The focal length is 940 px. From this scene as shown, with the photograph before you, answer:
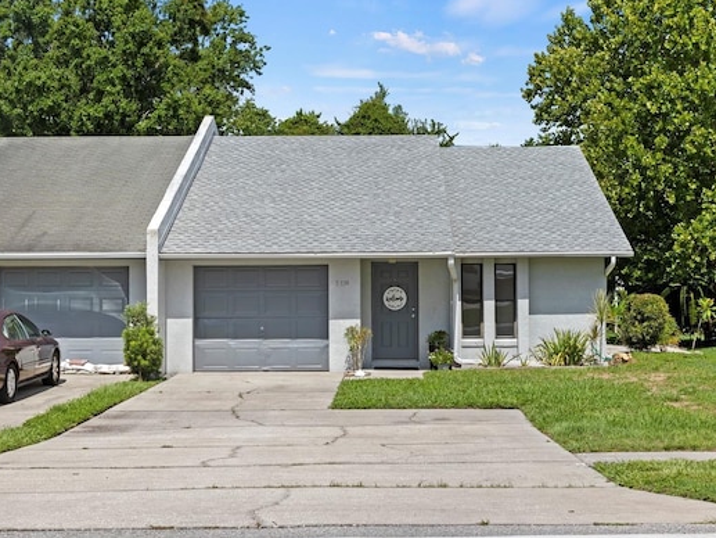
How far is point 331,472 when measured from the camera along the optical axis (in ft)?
33.5

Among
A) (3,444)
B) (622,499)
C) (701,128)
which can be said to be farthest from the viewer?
(701,128)

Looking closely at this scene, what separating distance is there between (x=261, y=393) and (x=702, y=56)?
19531mm

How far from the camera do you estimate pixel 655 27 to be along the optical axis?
30334 millimetres

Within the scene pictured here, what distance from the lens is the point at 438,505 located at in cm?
845

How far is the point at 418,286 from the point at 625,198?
11.5 m

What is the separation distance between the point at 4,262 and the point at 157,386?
542 centimetres

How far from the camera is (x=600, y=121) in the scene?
3050 centimetres

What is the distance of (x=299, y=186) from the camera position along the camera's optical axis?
23.7m

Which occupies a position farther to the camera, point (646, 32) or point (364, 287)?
point (646, 32)

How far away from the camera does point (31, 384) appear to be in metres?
18.9

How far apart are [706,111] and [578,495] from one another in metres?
22.5

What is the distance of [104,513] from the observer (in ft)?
27.1

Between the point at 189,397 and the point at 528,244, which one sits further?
the point at 528,244

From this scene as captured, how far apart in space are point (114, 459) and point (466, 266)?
467 inches

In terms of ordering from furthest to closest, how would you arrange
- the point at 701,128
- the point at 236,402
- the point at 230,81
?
the point at 230,81 → the point at 701,128 → the point at 236,402

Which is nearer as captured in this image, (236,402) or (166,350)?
(236,402)

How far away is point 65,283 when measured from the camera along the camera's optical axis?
21.4 meters

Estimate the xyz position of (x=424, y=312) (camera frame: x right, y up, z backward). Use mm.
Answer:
(1522, -998, -21456)

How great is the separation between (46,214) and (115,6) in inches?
667

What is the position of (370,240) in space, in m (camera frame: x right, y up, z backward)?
(0.28, 0.63, -20.97)

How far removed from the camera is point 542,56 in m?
38.1

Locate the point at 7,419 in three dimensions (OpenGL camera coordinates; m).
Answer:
(-5.36, -2.30, -14.57)
